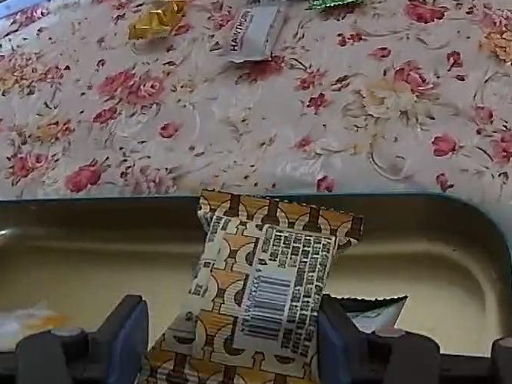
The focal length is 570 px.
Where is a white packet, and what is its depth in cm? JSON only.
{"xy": [251, 33], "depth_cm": 34.4}
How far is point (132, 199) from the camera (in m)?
0.278
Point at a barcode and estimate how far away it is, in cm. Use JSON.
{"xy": [269, 279], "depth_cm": 13.4}
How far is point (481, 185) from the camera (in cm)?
23.5
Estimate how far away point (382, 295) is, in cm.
23.5
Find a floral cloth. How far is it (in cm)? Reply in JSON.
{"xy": [445, 95], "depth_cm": 27.7}
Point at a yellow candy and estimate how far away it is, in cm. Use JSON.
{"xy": [156, 18], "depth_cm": 39.9}
